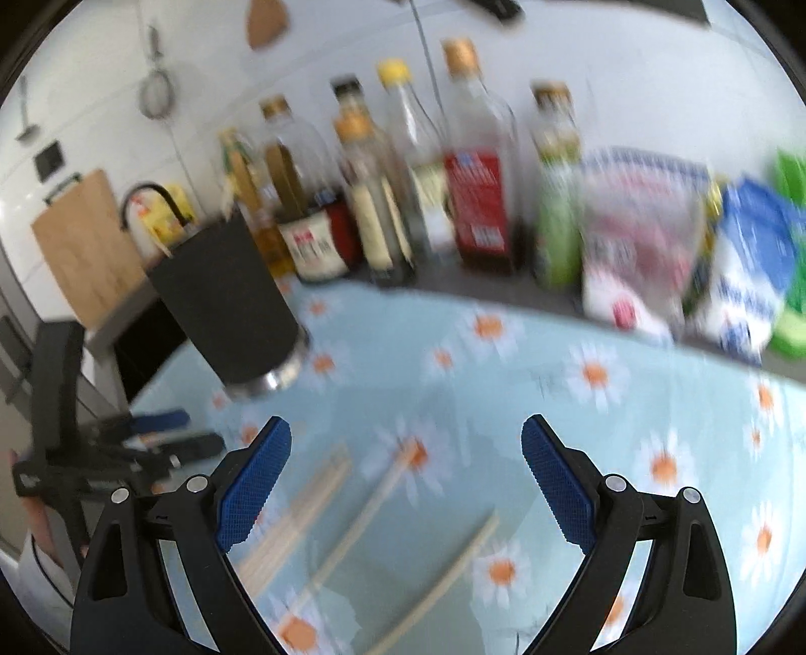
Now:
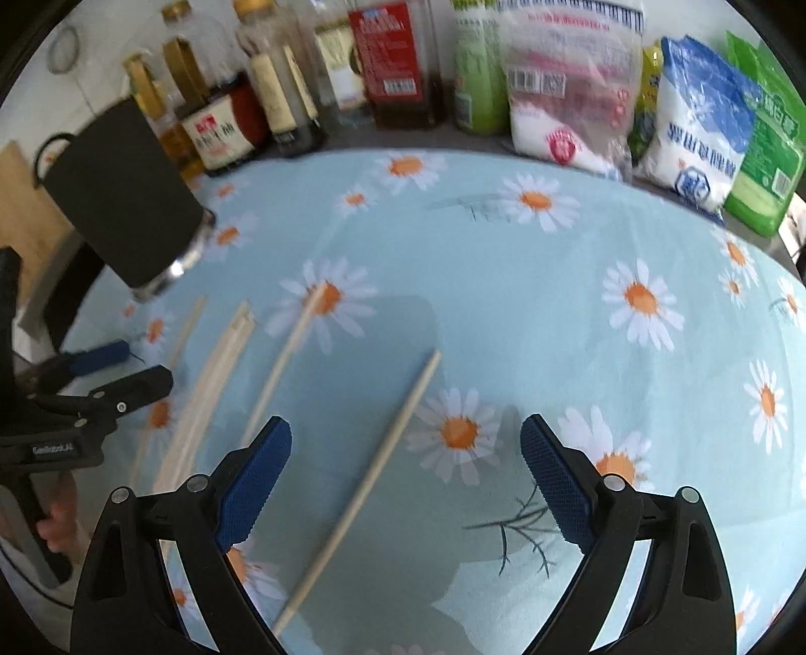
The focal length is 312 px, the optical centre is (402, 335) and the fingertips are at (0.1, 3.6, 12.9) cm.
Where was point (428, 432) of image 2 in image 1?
[480, 570]
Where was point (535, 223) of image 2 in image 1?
[591, 403]
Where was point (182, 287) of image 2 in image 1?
[279, 402]
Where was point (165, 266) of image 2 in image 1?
[261, 373]
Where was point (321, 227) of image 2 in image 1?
[411, 380]
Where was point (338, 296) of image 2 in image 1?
[425, 455]
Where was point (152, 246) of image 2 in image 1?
[249, 352]
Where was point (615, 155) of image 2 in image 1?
[669, 318]
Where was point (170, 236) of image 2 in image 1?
[267, 348]
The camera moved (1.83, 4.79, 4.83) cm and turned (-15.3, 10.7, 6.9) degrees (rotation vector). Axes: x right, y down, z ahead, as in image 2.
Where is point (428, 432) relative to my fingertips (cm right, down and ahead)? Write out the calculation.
Match in image 1: (480, 570)
Lens distortion: too large to triangulate
Depth by eye ≈ 12.6 cm
Right of the camera ≈ 1.1 cm
Down from the camera ≈ 4.1 cm
From the fingertips = (right, down, depth) − fingertips = (1.1, 4.1, 12.6) − (0.1, 3.6, 12.9) = (1.0, 0.5, -0.3) cm
Would closing now pinch that exact spot? yes
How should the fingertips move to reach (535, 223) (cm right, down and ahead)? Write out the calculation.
Match in image 1: (591, 403)
Lens distortion: too large to triangulate
Depth by eye ≈ 17.6 cm
Right of the camera ≈ 8.5 cm
Down from the camera ≈ -7.1 cm
From the fingertips = (right, down, depth) − fingertips = (8.5, -7.1, 17.6) − (0.1, 3.6, 12.9) = (8.4, -10.7, 4.7) cm
Would closing now pinch that exact spot? no
